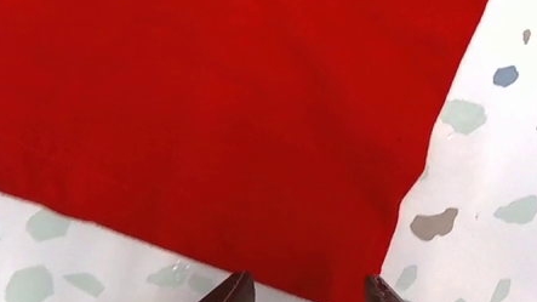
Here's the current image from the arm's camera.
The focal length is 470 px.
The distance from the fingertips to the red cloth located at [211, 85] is 0.076 m.
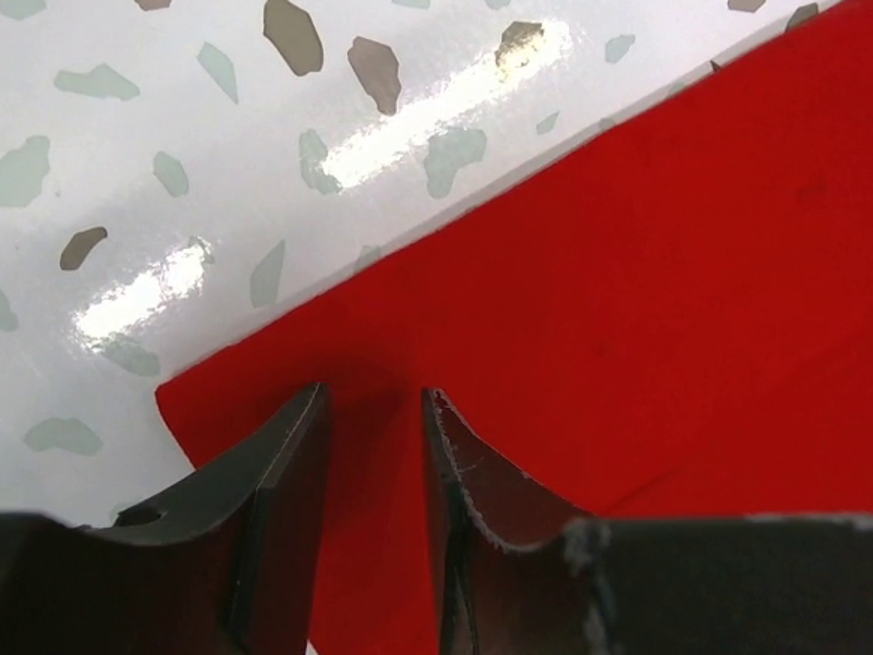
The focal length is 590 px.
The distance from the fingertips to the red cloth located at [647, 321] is 0.088 m.
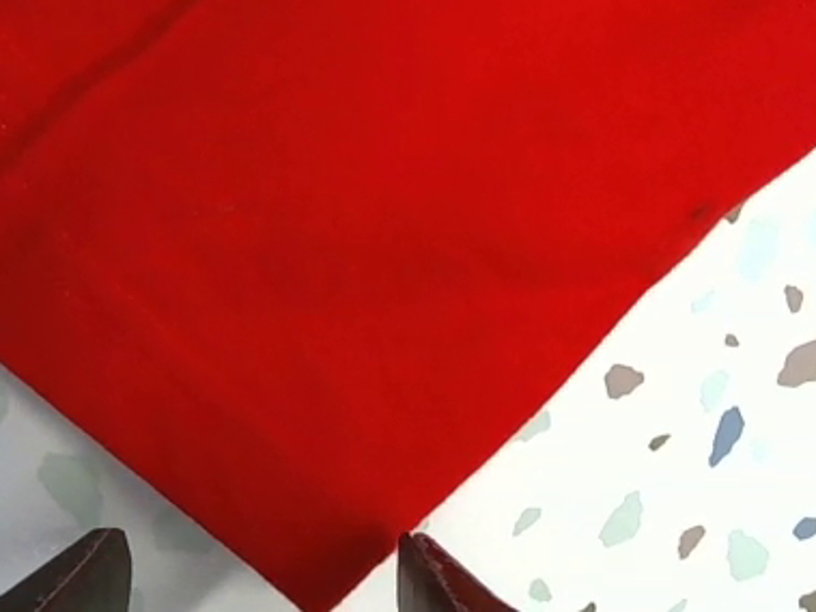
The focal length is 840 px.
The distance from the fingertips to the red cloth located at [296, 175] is 0.066 m.
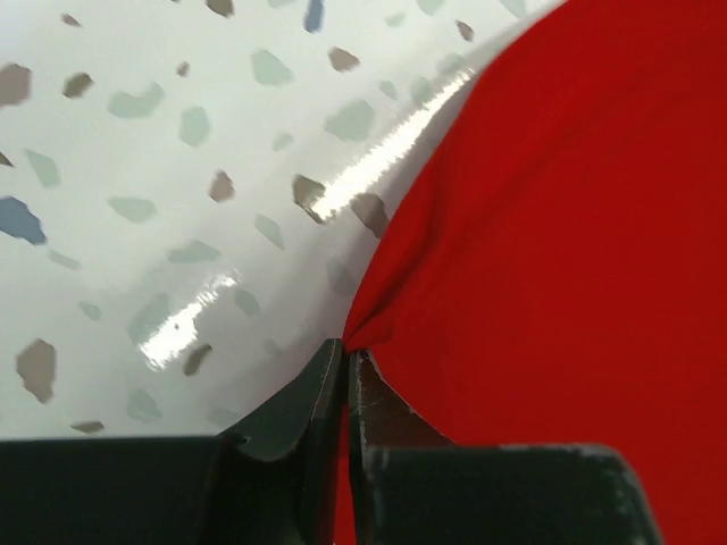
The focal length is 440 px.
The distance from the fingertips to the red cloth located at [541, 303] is 0.087 m.
